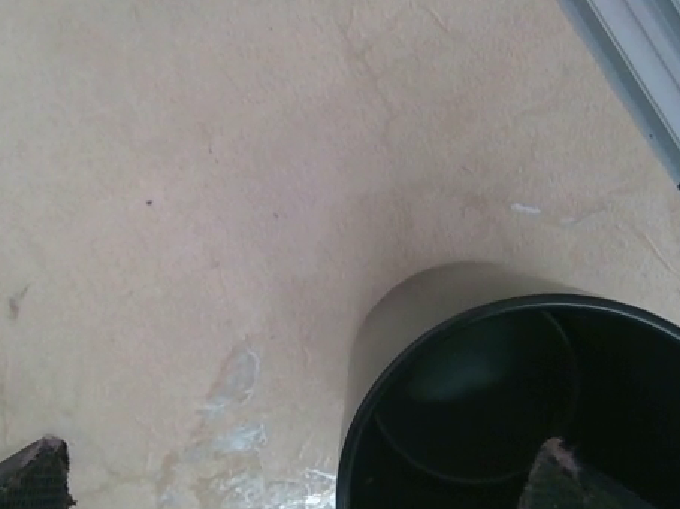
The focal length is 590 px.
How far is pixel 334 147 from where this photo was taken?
0.203 meters

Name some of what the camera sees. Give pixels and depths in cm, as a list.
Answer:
- black cup [459,415]: 20.3 cm

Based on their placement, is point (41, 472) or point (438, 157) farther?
point (438, 157)

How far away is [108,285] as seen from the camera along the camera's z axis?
0.208m

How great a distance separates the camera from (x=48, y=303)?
0.210 metres

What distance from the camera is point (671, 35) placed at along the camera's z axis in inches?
8.48

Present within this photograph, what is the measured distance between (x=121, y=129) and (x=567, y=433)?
0.610 ft

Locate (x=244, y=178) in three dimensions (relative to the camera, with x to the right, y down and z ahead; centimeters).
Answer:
(-3.3, -2.6, 20.4)

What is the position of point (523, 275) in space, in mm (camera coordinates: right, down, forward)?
(60, 7, 198)

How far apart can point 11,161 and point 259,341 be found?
0.113m

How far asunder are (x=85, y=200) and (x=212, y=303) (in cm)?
6.0

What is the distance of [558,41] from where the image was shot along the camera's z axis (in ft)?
0.650

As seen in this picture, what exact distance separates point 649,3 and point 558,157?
0.067 m

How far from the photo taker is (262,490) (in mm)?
210

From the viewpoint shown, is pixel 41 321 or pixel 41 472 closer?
pixel 41 472

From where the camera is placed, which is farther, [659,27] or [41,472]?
[659,27]

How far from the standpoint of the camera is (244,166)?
204 millimetres

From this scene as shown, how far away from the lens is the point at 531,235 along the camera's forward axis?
20.2cm
